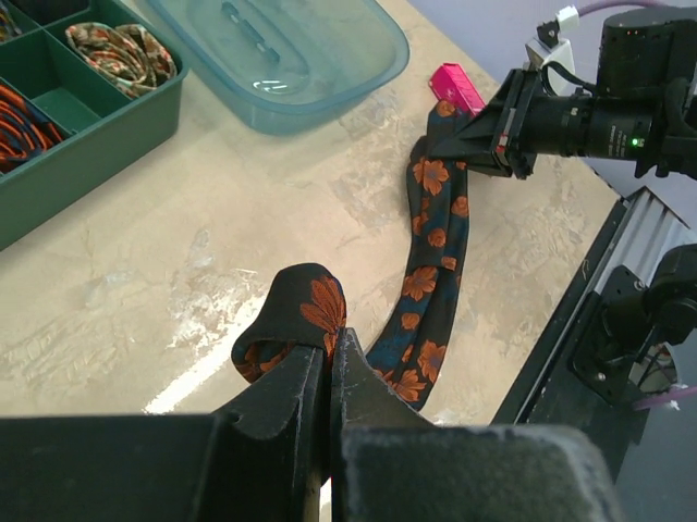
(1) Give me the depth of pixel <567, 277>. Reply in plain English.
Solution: I'd say 55.2 centimeters.
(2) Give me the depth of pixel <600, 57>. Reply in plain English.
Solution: I'd say 35.2 centimeters.
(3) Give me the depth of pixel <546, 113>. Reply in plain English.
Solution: I'd say 40.4 centimeters.
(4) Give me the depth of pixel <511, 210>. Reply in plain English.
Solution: I'd say 56.9 centimeters.
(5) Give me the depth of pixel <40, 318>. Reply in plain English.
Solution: I'd say 33.1 centimeters.
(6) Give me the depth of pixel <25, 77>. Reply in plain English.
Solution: I'd say 37.9 centimeters.
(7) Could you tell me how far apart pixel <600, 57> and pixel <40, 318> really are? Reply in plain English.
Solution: Just about 50.4 centimeters.
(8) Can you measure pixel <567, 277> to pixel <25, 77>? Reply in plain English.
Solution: Around 62.9 centimeters.
